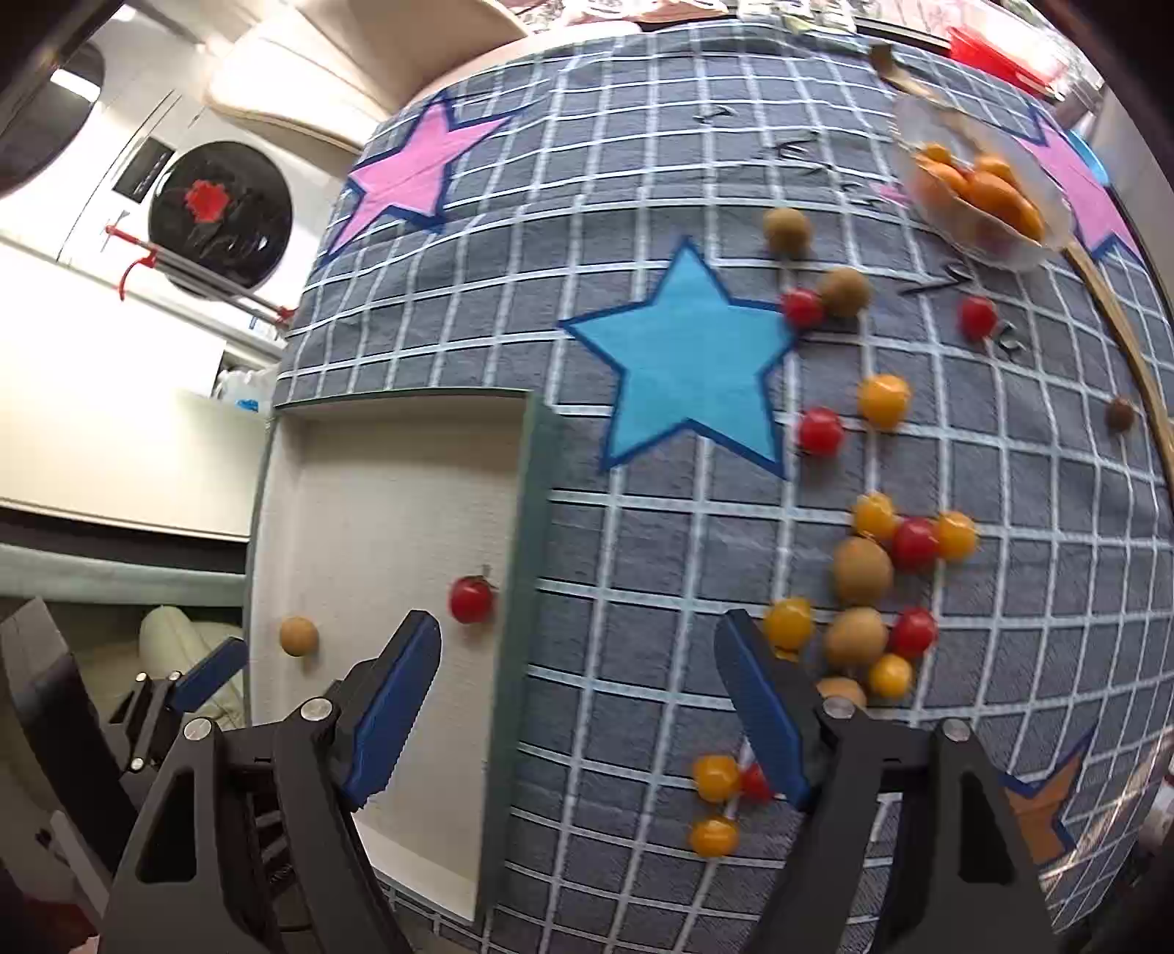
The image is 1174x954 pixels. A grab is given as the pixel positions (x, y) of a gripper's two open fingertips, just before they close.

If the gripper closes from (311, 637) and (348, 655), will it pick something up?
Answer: No

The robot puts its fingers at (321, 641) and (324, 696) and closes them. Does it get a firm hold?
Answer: No

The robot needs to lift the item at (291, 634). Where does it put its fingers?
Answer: [[305, 671], [311, 597]]

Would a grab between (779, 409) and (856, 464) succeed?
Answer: Yes

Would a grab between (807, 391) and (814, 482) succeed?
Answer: Yes

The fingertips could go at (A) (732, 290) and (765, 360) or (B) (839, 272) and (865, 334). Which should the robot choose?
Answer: B

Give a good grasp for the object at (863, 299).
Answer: [[807, 272], [841, 342]]

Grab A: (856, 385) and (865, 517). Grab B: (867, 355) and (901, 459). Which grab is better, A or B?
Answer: B

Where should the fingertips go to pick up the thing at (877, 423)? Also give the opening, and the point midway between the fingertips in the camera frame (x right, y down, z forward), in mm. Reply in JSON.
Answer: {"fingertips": [[843, 370], [913, 442]], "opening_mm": 47, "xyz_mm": [137, -43, 168]}

